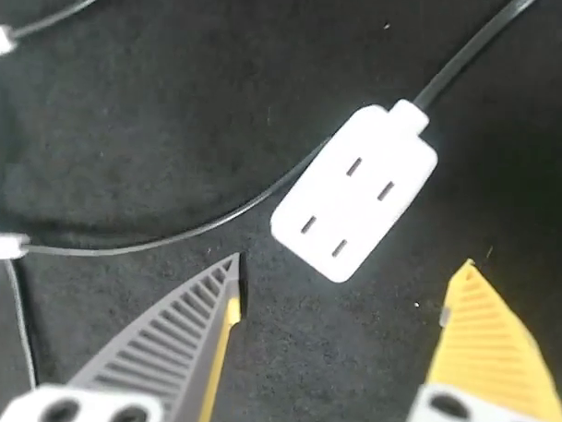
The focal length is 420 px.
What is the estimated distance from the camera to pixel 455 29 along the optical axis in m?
0.129

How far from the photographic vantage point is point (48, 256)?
6.78 inches

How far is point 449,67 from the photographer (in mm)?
132

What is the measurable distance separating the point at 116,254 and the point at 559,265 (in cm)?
16.0

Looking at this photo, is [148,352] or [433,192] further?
[433,192]

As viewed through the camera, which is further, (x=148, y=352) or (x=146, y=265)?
(x=146, y=265)

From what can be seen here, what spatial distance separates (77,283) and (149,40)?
0.102 m

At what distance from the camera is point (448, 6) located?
128 millimetres

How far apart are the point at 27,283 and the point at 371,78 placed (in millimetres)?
161

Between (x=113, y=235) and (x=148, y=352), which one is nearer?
(x=148, y=352)

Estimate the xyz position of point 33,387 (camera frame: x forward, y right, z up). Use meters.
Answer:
(0.188, -0.112, -0.080)

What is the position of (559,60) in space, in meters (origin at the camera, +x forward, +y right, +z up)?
(0.127, 0.083, 0.045)

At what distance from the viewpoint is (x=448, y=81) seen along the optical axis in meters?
0.133

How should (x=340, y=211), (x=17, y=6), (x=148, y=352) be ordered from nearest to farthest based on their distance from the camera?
1. (x=148, y=352)
2. (x=340, y=211)
3. (x=17, y=6)

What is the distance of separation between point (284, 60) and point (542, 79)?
0.079 metres

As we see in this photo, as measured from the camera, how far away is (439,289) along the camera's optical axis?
0.496 feet

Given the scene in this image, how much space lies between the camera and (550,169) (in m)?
0.135

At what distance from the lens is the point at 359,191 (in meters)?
0.126

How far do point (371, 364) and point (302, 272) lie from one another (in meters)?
0.044

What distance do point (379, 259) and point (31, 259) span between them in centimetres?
14.1

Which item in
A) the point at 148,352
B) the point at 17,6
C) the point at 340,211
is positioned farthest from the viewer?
the point at 17,6

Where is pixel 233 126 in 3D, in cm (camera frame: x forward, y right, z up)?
(14.7, -1.7, 3.0)

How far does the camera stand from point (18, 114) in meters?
0.158
